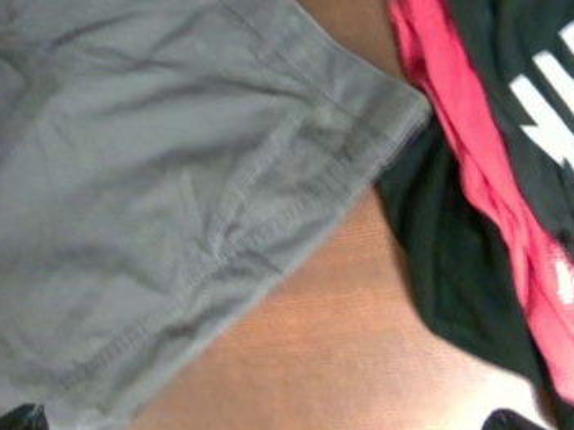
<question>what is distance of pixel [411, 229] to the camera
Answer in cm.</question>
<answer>37.8 cm.</answer>
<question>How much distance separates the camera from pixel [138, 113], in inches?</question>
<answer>16.0 in.</answer>
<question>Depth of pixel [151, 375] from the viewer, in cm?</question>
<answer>39.5 cm.</answer>
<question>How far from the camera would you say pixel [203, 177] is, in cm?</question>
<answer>40.3 cm.</answer>
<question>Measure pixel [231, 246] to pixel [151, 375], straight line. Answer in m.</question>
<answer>0.118 m.</answer>
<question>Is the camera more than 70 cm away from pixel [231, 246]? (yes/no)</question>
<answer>No.</answer>
